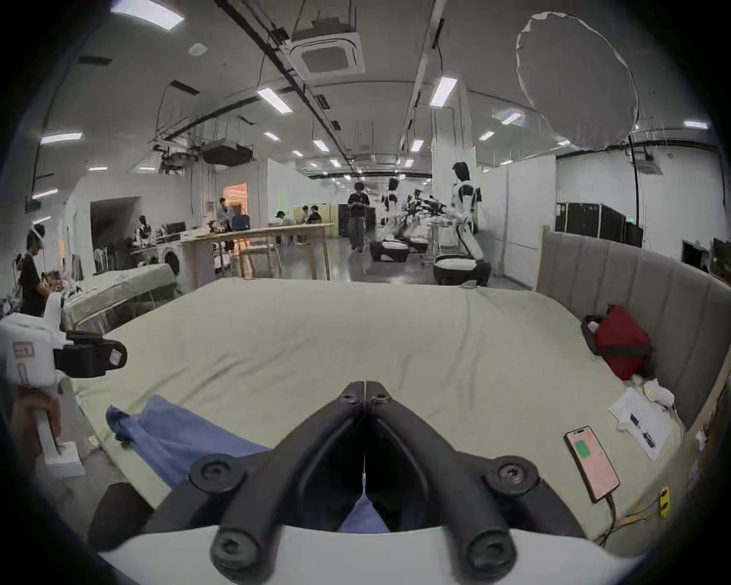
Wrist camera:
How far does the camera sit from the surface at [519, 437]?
0.257 metres
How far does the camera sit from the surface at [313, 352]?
0.531 metres
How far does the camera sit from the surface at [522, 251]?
2.460 metres
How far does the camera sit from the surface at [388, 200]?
3.564 metres
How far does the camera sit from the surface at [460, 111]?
4.146 metres
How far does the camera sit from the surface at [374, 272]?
3.372 metres
